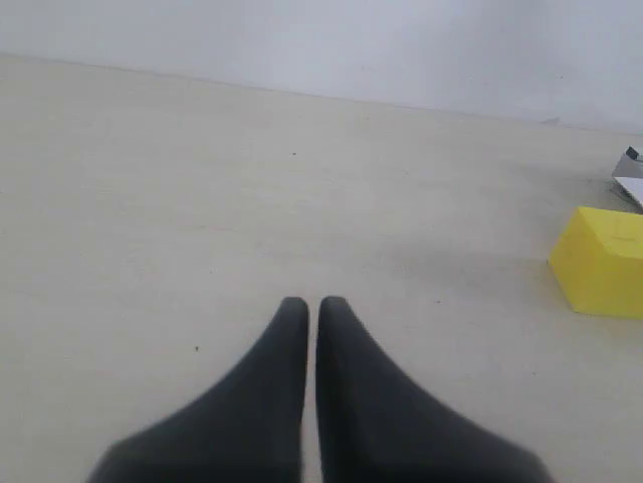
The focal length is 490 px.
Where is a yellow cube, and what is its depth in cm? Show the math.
Pixel: (597, 256)
Opposite edges: (595, 209), (595, 314)
Apparent size = 314 − 209 = 105 px
Real size ≈ 8.2 cm
Distance = focal length × real size / apparent size = 490 × 8.2 / 105 = 38.3 cm
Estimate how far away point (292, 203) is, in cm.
45.8
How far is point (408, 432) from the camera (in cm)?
6.2
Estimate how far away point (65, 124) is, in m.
0.52
